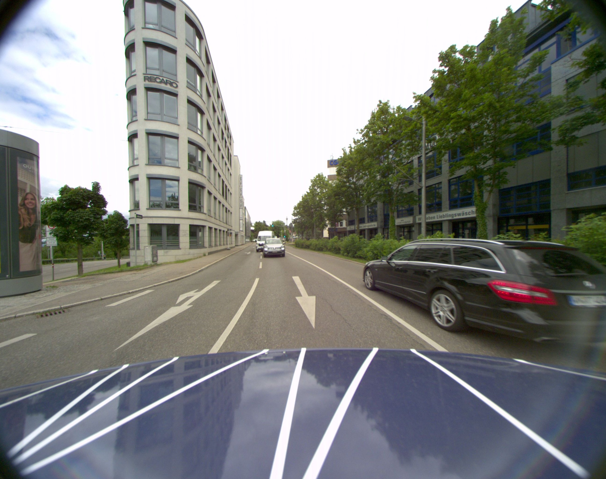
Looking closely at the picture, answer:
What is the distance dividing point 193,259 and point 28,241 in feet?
36.5

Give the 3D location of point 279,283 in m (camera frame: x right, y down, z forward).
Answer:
(-0.90, 1.55, 7.87)

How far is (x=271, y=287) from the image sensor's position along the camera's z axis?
7.19 metres

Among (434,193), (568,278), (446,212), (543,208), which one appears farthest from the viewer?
(434,193)

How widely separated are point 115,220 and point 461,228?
3568 centimetres

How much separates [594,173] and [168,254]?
26424 mm

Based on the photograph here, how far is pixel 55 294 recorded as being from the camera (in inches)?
279

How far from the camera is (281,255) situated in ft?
58.7

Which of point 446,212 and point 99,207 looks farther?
point 446,212

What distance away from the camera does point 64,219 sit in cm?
1363

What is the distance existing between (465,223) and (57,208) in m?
32.0

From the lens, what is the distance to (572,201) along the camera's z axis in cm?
1152

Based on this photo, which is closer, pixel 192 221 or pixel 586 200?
pixel 586 200

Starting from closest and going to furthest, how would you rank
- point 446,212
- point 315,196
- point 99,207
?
1. point 99,207
2. point 446,212
3. point 315,196

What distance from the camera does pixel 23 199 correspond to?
6.41 metres

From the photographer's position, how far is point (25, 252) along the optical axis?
21.2 ft

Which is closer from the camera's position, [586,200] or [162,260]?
[586,200]

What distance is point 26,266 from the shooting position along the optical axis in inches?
255

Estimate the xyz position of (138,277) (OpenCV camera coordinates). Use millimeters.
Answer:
(-7494, 1621, 9636)

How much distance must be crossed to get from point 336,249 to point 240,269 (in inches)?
415

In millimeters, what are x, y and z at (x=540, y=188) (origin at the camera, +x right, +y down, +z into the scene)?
(14882, -3344, 13406)

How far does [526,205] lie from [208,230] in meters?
24.6

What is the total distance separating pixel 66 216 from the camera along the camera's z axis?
13.3 metres
